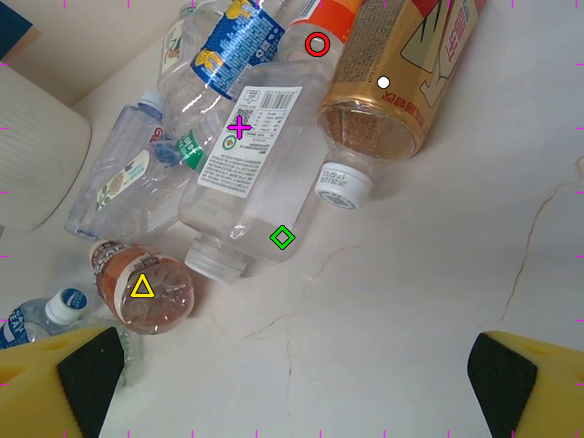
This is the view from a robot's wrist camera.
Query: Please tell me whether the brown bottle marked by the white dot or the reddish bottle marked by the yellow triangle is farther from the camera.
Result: The reddish bottle.
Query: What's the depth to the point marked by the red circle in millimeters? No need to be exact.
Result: 239 mm.
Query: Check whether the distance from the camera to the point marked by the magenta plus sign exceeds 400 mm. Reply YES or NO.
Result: NO.
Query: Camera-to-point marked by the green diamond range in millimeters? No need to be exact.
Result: 242 mm.
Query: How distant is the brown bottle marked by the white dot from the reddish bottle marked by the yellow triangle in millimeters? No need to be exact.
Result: 201 mm.
